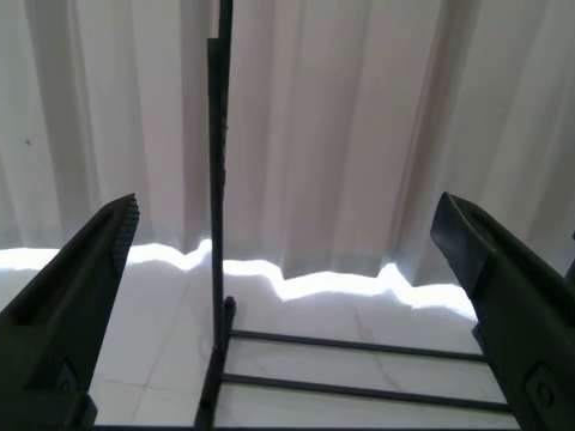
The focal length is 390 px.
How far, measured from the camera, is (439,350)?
3.500 feet

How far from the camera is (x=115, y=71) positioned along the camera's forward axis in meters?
1.012

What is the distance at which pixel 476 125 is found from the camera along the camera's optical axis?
104.8 centimetres

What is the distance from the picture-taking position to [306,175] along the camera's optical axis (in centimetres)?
115.9

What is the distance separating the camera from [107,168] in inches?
45.03

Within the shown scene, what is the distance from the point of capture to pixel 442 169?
1109mm

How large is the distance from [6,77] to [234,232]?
780 mm

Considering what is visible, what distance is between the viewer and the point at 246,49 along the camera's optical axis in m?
1.013

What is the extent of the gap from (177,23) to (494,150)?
34.51 inches

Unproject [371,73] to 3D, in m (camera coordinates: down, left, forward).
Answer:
(-0.360, -0.212, 1.014)

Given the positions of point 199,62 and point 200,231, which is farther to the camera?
point 200,231

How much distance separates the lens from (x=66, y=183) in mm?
1159

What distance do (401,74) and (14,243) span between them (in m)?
1.286

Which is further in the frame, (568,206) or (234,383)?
(568,206)

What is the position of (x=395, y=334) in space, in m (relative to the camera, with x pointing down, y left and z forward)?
(0.327, -0.294, 1.097)

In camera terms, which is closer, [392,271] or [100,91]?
[100,91]

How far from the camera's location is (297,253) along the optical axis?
124.6cm

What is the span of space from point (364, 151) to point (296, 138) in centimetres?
19.4

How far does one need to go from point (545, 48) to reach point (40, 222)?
1474 millimetres

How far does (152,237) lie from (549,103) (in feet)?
3.808

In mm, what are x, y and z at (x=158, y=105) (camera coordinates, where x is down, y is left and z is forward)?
(-300, 352, 1045)
